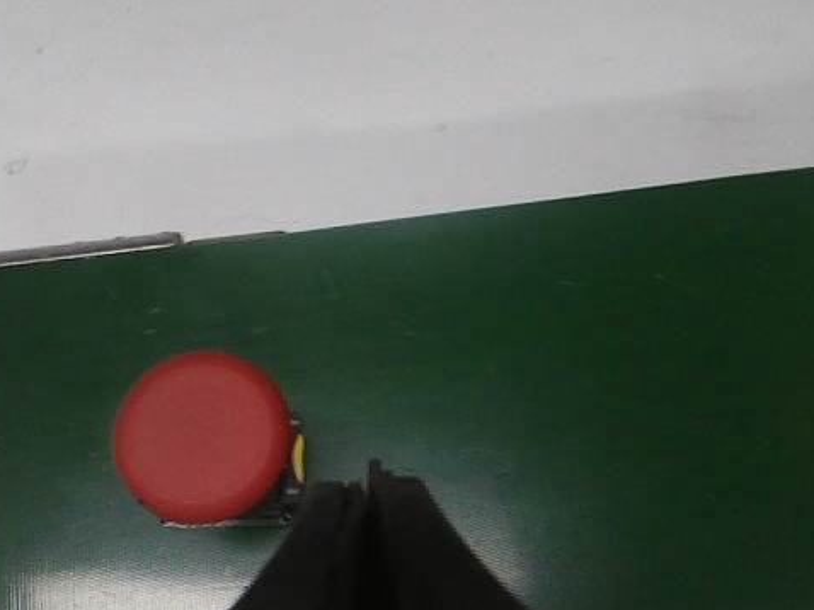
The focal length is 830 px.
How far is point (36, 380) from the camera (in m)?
0.257
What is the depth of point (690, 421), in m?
0.260
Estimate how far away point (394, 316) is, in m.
0.267
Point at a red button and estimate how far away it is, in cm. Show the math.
Position in the image: (200, 442)
Edges: (139, 500), (265, 374)
Span in pixels = √((265 - 139)² + (500 - 374)²) = 178 px
Real span ≈ 3.8 cm
Distance from the camera = focal length × real span / span in pixels = 830 × 3.8 / 178 = 17.7 cm
